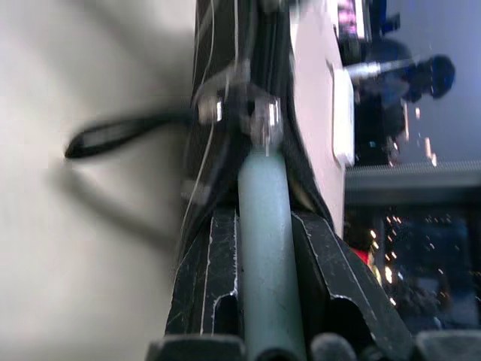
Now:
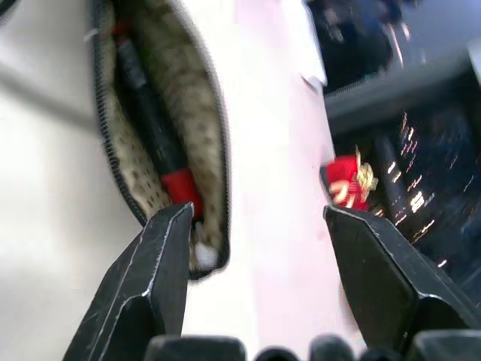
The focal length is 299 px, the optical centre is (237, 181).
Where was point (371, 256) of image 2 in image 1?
on the gripper
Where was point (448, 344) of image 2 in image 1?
on the gripper
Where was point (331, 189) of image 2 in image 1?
hidden
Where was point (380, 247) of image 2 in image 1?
on the gripper
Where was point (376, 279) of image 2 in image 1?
on the gripper
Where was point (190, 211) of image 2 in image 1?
on the gripper
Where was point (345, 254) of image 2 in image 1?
on the gripper
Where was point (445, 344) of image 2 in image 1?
on the gripper
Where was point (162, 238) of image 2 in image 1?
on the gripper
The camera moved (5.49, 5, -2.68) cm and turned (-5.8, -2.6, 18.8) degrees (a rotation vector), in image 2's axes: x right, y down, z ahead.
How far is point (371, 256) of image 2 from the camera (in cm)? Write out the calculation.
Match in image 1: it moves with the camera, so can't triangulate
Depth by eye ≈ 7.3 cm
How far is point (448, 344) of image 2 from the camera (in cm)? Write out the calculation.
Match in image 1: it moves with the camera, so can't triangulate
Depth by eye ≈ 5.2 cm
